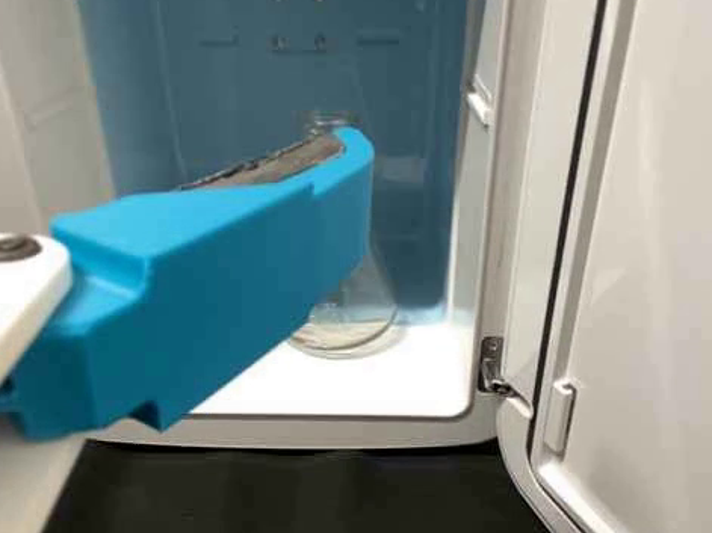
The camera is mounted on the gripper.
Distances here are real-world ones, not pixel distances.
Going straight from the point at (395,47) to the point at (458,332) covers 7 inches.
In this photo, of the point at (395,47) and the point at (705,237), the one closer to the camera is the point at (705,237).
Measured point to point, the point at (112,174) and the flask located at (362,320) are 7 inches apart.
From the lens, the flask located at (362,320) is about 17 inches away.
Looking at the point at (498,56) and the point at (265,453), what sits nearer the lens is the point at (498,56).
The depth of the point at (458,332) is 15 inches.
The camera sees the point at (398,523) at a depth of 13 inches.
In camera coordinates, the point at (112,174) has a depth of 15 inches.
